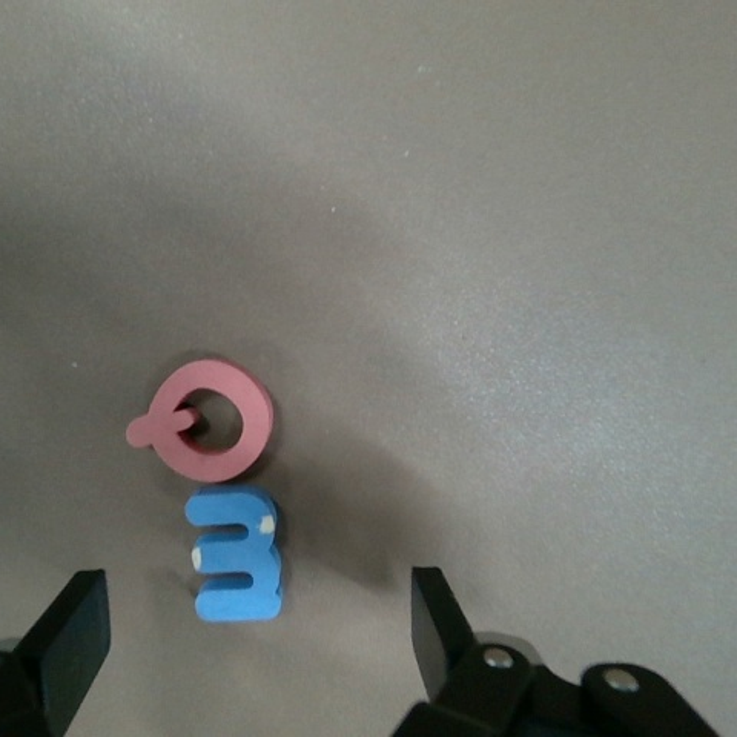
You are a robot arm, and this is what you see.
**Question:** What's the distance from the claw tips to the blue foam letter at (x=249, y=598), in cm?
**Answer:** 0.4 cm

